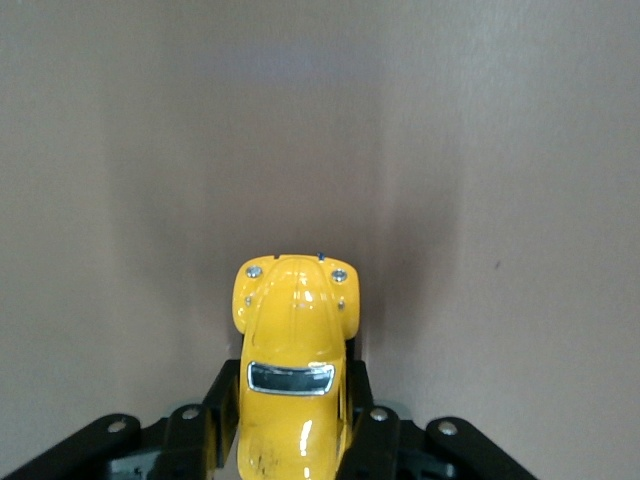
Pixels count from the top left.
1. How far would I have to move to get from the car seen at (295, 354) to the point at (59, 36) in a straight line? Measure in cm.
Best guess: 15.1 cm.
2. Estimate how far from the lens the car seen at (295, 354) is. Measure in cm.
Looks like 12.7 cm.
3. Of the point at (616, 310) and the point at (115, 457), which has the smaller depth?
The point at (115, 457) is the nearer one.
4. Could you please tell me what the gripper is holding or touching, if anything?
The gripper is holding a yellow toy car between its black fingers.
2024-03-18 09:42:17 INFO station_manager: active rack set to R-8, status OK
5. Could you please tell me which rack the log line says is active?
Rack R-8
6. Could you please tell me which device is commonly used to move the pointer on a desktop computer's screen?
A mouse
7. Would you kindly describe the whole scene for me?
A yellow toy car with rounded fenders and a dark windshield sits between two black gripper fingers at the bottom of the view. Behind it is a plain greyish surface with soft shadows and a small dark speck on the right. Nothing else stands out in the scene.
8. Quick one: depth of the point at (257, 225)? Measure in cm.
Looks like 15.1 cm.
